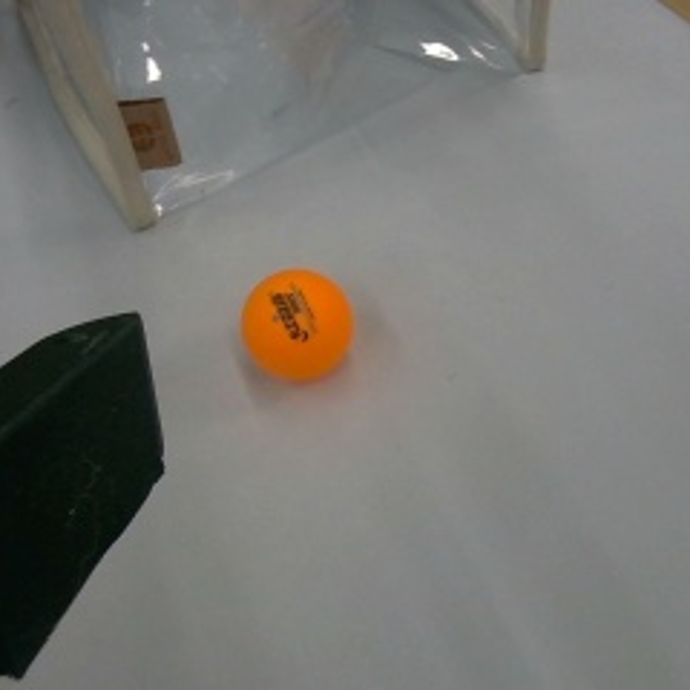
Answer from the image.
How broad is the orange ball? Reply in plain English.
My estimate is 3.7 centimetres.
Which is nearest the camera out of the small brown tag and the bag? Reply in plain English.
That would be the small brown tag.
What's the camera's distance to the orange ball? Reply in plain English.
That's 20.9 centimetres.
How far do you reckon the bag at [199, 84] is from the small brown tag at [145, 113]? Reply in plain English.
About 10.1 centimetres.
